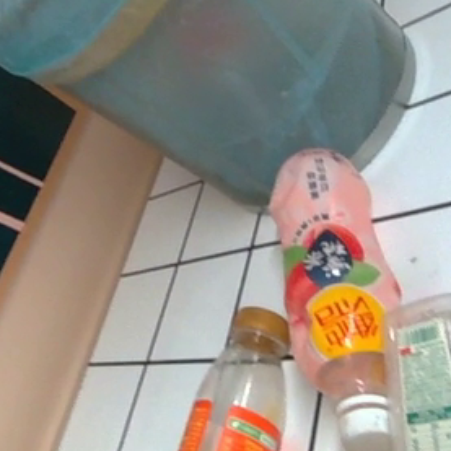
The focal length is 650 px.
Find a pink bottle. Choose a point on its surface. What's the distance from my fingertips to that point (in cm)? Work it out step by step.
Where the fingertips would meet: pixel (156, 371), depth ≈ 9.4 cm
Pink bottle: pixel (339, 295), depth ≈ 36.4 cm
Ahead = object depth - fingertip depth = 36.4 - 9.4 = 27.0 cm
Right of the fingertips ≈ 10.8 cm
Down from the fingertips ≈ 5.6 cm
Distance = √(ahead² + right² + down²) = √(27.0² + 10.8² + 5.6²) = 29.6 cm
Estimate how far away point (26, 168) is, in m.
0.72
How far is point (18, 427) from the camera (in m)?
0.63
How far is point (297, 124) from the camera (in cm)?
47.2
